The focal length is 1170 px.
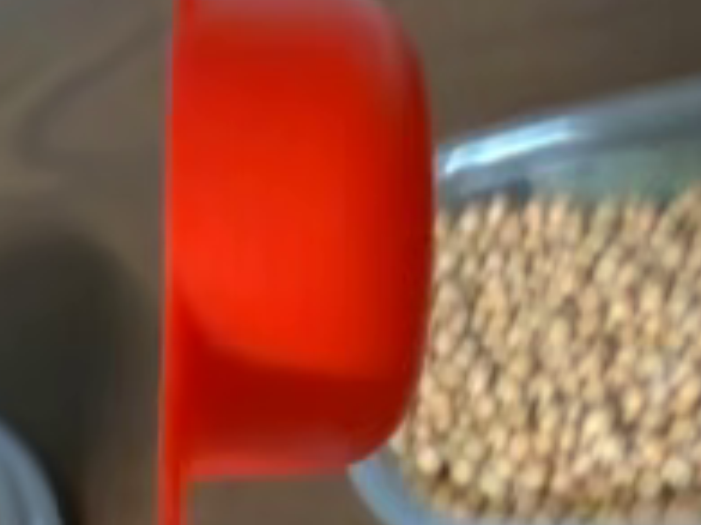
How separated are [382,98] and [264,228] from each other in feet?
0.055

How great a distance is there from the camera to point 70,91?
52.2 centimetres

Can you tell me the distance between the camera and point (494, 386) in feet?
1.034

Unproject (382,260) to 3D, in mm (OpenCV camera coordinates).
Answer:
(2, 0, 100)

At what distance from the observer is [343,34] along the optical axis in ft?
0.346

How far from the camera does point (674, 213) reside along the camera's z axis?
0.329 meters

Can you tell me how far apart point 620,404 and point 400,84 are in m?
0.215

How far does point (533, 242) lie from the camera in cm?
33.4

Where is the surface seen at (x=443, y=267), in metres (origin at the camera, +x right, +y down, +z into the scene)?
(0.025, 0.002, 0.334)

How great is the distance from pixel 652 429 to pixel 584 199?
0.069m

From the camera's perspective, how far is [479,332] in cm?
32.5

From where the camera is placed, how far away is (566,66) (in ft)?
1.376

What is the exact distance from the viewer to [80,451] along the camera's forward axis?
434 millimetres

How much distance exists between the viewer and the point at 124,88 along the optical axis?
1.667 feet

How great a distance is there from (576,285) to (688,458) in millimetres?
56

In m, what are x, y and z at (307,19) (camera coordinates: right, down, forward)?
(-0.004, -0.022, 0.106)

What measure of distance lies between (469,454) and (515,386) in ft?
0.073
